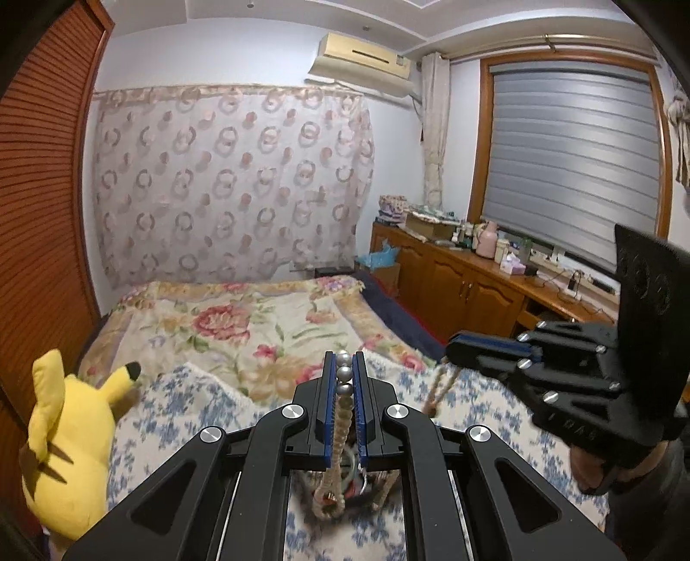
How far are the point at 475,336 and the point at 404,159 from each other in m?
2.45

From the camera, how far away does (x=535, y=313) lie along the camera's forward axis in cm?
113.4

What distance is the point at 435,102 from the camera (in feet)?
5.64

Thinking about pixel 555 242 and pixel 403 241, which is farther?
pixel 403 241

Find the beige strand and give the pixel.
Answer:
(438, 391)

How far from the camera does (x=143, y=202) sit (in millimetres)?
1442

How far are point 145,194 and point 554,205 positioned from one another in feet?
9.24

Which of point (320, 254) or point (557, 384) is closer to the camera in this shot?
point (557, 384)

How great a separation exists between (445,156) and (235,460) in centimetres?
242.3

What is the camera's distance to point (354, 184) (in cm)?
208.9

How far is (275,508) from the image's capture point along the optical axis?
0.04 meters

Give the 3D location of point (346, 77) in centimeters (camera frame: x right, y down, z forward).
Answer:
(0.9, -173.3, 160.3)

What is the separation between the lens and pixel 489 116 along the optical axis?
1.49 meters

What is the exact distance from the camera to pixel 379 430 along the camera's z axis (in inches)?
2.93

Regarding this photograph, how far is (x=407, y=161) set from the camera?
2200 mm

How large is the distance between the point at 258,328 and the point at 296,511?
2.883 feet

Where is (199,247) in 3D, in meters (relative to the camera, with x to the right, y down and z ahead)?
(-1.104, -0.352, 1.787)

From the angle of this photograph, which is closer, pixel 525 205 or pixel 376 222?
pixel 525 205
